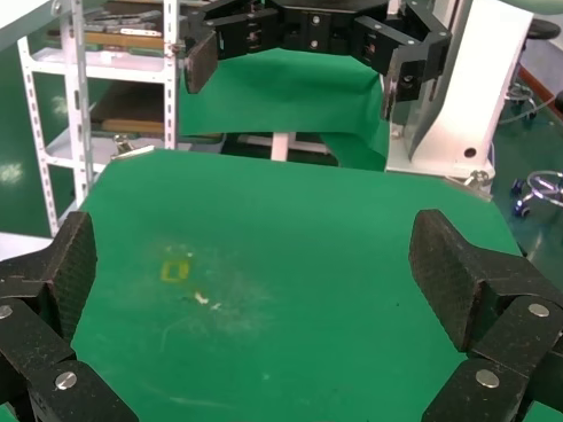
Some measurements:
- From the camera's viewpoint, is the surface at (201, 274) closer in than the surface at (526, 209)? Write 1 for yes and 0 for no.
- 1
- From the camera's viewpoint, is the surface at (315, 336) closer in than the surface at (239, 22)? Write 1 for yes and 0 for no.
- 0
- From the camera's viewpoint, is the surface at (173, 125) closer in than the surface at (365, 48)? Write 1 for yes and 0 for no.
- 0
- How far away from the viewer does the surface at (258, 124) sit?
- 1.418m.
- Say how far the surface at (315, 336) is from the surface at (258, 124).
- 0.971m.
